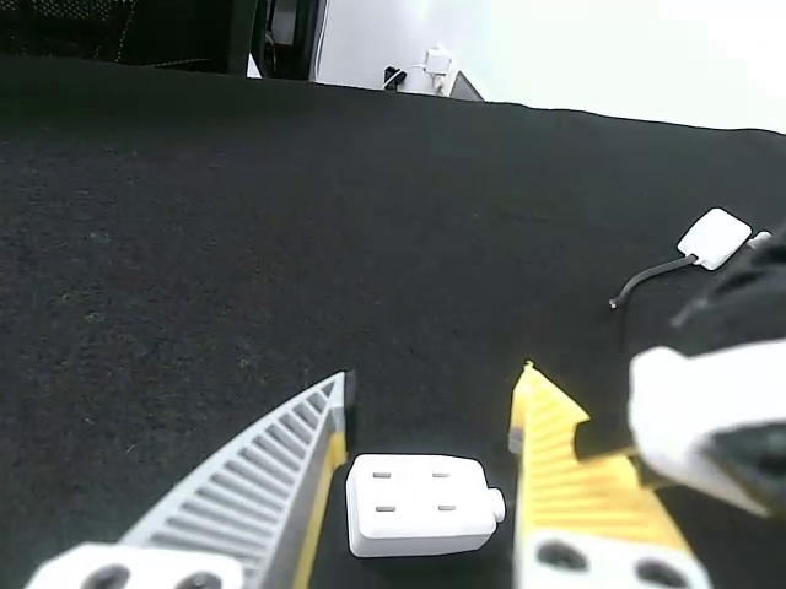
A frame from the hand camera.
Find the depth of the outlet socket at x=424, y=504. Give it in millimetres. ~188 mm
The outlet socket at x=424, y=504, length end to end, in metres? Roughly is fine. ~0.06 m
